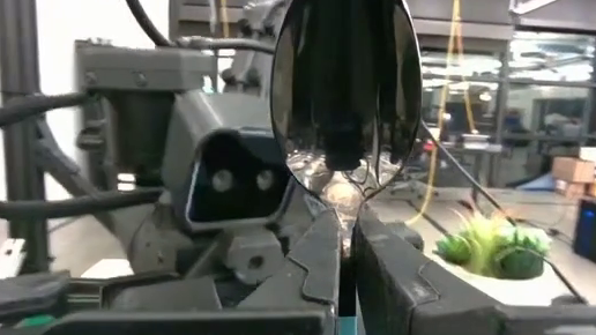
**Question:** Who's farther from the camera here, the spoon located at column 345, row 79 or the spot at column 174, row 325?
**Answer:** the spoon located at column 345, row 79

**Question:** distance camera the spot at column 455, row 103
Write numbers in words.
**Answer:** four thousand three hundred thirty-nine millimetres

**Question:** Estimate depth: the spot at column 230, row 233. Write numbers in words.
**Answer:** one hundred sixty-four millimetres

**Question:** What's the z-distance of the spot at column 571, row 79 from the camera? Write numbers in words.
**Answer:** four thousand two hundred eighty-seven millimetres

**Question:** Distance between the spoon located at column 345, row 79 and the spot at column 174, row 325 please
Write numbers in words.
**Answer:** ninety-eight millimetres

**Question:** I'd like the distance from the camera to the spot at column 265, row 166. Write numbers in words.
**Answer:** one hundred sixty-two millimetres

